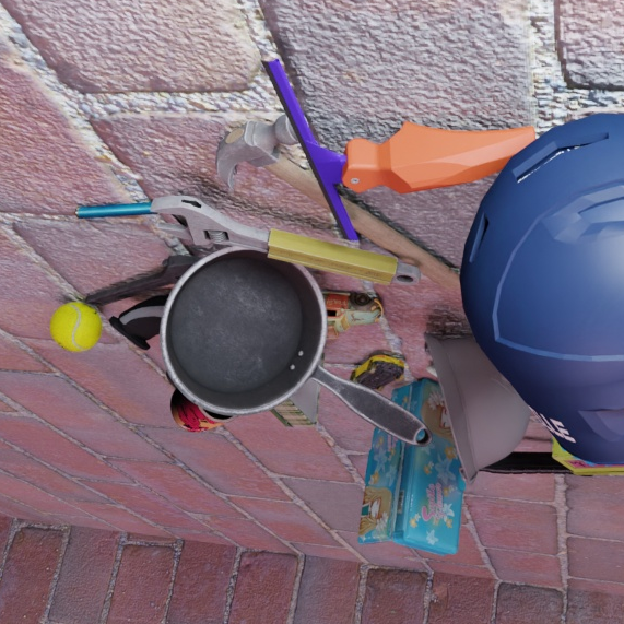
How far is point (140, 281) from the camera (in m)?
1.186
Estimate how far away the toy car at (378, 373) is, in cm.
134.8
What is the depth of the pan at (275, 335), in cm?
111.2
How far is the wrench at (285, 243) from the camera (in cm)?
98.3
